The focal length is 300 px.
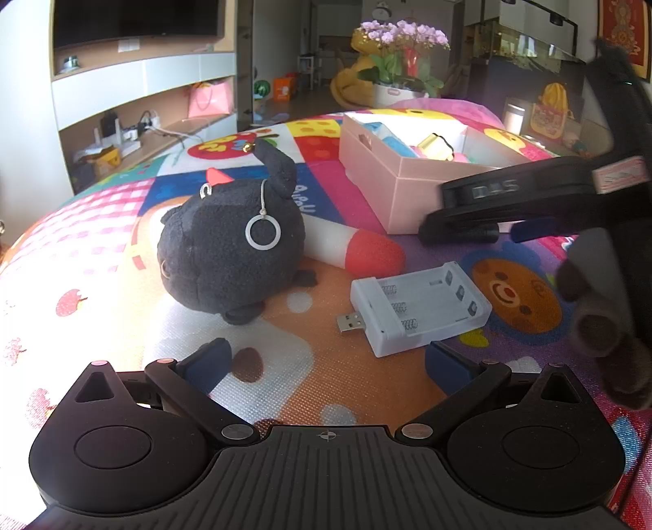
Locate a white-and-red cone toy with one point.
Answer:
(354, 245)

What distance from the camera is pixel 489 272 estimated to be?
222 mm

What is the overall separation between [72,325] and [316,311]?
0.173 m

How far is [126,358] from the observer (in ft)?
0.472

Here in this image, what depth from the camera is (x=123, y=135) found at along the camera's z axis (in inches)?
52.23

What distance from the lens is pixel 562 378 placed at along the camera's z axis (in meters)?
0.070

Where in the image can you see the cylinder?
[461,236]

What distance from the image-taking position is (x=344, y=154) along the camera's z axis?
367mm

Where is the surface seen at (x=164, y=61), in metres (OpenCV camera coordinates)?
(-0.848, -1.088, 1.151)

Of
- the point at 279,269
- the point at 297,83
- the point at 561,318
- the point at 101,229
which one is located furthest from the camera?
the point at 297,83

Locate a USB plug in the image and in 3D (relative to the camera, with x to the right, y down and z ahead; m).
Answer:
(420, 309), at (0.054, 0.023, 0.167)

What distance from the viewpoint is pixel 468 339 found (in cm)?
16.7

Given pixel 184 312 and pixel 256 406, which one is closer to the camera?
pixel 256 406

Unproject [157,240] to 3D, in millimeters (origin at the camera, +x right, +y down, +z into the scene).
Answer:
(-146, -25, 235)

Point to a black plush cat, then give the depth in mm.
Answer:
[229, 252], 144 mm

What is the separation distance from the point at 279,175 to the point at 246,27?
2.784 metres

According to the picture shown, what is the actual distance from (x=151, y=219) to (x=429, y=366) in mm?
269

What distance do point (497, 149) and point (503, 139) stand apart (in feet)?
1.035

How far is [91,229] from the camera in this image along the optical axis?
0.786 ft

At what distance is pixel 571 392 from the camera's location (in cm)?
6.4

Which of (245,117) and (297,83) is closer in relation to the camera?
(245,117)
